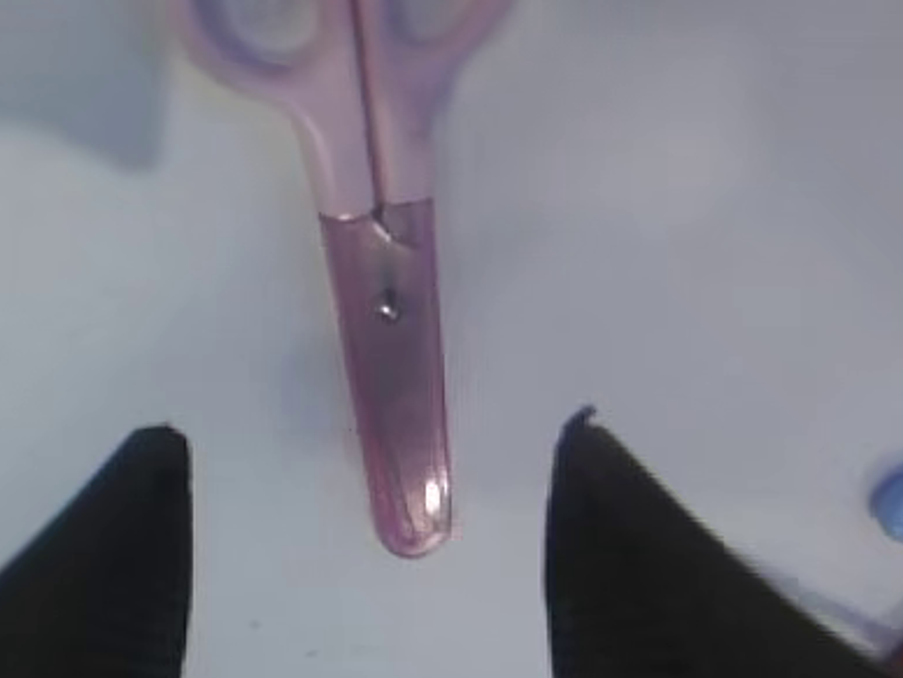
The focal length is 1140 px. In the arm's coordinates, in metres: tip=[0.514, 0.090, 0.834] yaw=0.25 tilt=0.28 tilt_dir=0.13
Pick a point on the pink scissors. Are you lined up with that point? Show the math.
Pink scissors: at (364, 150)
Where the gripper would land: (252, 240)
Gap right in the image: about 0.018 m
Gap up in the image: about 0.014 m
Image right, in the arm's axes = (cos(yaw), sin(yaw)) = (cos(0.25), sin(0.25)) = (0.969, 0.247)
Image up, in the arm's axes = (-sin(yaw), cos(yaw)) = (-0.247, 0.969)
Move = gap right * image right + gap up * image up = 0.018 * (0.969, 0.247) + 0.014 * (-0.247, 0.969) = (0.014, 0.018) m
Target = tip + move = (0.514, 0.090) + (0.014, 0.018) = (0.528, 0.108) m
Distance to move = sqrt(0.014^2 + 0.018^2) = 0.023 m
Lined up (within 0.02 m)? 0.023 >= 0.02, so no
